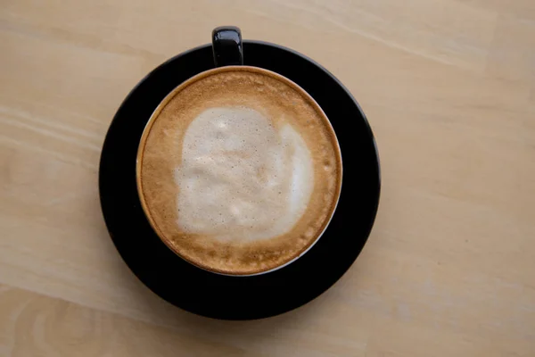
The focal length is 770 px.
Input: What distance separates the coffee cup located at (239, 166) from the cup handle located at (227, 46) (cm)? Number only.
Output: 5.9
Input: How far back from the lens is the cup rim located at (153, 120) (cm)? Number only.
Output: 36.8
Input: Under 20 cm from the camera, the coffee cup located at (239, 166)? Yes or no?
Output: no
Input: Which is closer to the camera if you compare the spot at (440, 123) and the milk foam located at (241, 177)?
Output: milk foam located at (241, 177)
